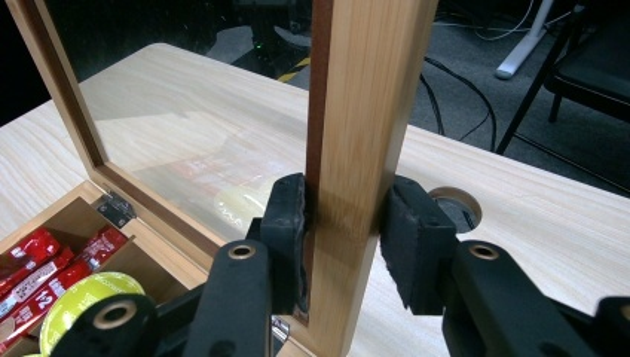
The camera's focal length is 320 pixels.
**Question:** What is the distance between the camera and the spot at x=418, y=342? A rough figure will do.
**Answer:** Approximately 9 in

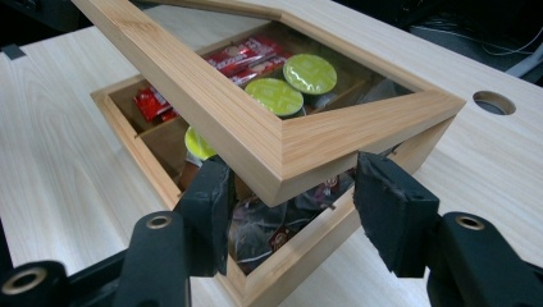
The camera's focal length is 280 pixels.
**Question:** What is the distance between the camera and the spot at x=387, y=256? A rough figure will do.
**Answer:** Approximately 3 in

